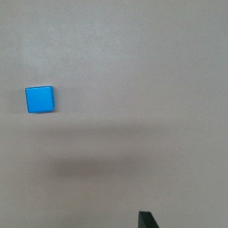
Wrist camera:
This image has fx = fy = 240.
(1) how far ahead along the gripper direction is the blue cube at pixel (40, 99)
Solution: about 33.6 cm
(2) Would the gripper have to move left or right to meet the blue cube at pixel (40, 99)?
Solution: left
